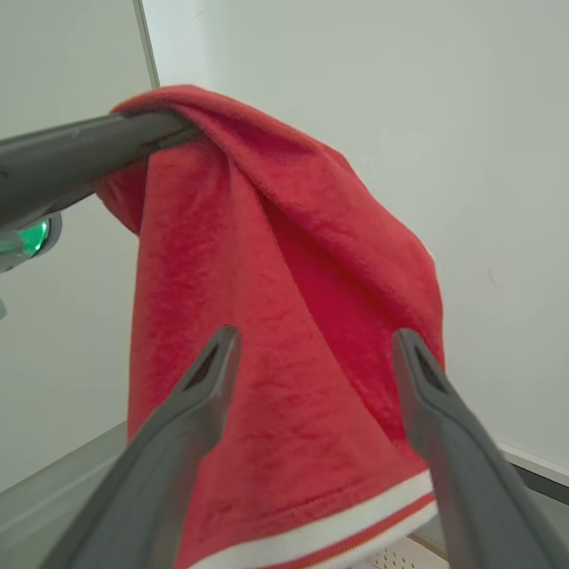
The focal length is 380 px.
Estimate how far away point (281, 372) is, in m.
0.124
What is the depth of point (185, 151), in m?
0.139
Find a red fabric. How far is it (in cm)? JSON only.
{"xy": [279, 255], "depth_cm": 13.4}
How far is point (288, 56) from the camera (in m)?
0.622
